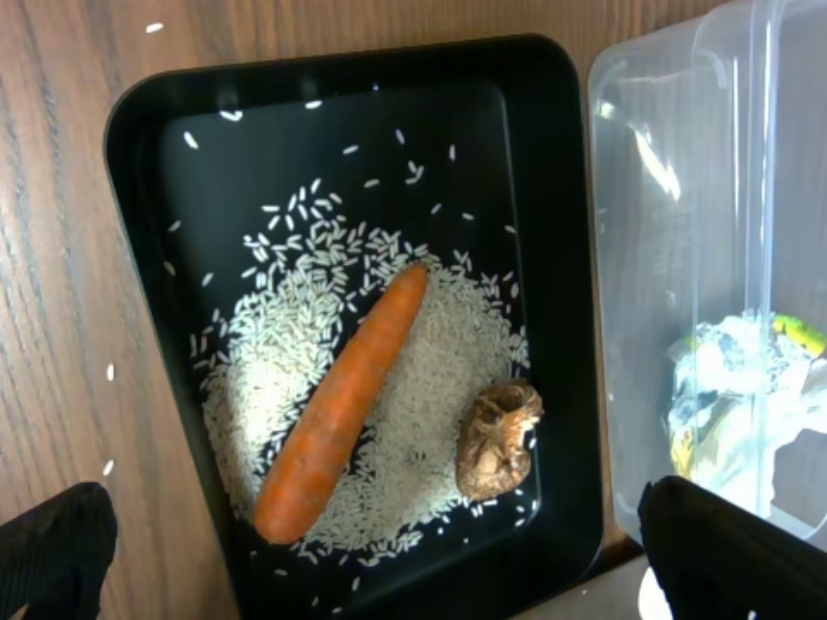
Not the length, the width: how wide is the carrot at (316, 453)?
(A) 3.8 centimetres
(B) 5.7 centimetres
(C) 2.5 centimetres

(C)

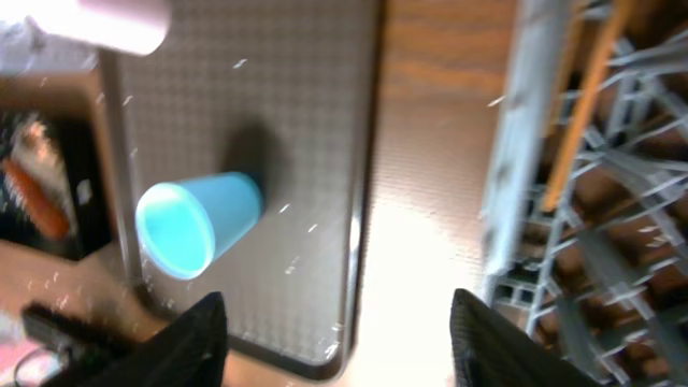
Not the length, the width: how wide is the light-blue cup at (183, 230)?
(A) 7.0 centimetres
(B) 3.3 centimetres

(A)

